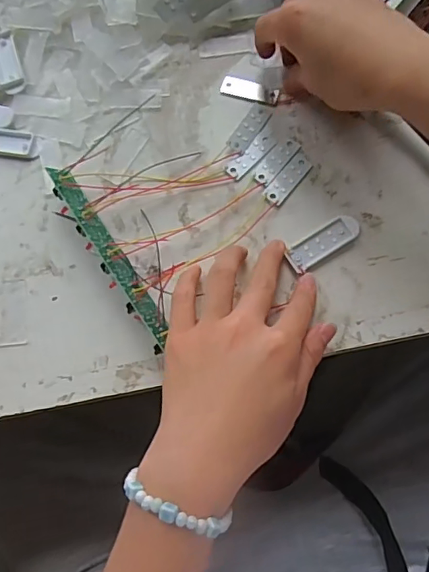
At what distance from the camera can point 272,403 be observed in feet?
0.953

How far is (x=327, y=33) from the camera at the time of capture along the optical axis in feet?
1.033

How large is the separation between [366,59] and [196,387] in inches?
8.48

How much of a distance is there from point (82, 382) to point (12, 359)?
53mm

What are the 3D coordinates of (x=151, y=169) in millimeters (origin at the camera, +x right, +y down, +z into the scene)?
(-49, -90, 404)

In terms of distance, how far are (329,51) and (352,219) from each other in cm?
11.7

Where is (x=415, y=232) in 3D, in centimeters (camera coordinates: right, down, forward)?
(14.7, -3.9, 37.5)

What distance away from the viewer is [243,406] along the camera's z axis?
0.285 metres

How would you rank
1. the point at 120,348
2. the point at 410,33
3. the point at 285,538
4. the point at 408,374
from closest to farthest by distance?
the point at 410,33 < the point at 120,348 < the point at 285,538 < the point at 408,374

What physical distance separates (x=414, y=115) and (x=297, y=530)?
38.0cm

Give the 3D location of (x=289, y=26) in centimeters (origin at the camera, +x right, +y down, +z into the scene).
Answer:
(4.8, -16.6, 33.2)

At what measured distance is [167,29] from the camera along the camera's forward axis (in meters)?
0.434

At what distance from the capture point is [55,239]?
0.395 metres

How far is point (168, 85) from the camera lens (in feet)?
1.405

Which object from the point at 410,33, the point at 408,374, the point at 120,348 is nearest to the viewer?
the point at 410,33

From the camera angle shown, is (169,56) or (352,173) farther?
(169,56)

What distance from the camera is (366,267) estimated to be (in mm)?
372

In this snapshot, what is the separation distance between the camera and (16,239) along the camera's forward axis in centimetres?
39.6

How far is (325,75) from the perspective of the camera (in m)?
0.331

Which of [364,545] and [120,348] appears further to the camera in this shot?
[364,545]

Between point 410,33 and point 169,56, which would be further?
point 169,56

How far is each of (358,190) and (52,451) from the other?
41.9cm

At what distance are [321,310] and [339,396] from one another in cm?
55.9
